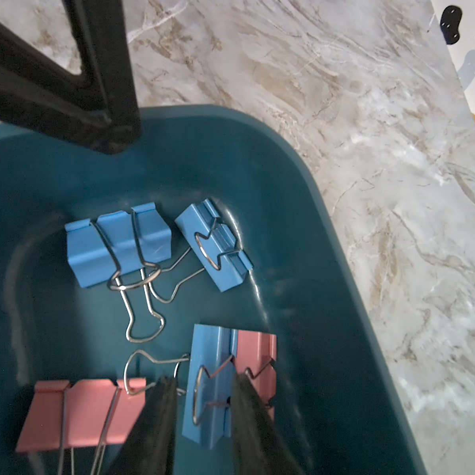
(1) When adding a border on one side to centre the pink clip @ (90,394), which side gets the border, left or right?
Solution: Left.
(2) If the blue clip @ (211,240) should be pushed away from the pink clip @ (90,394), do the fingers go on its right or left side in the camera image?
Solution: Left.
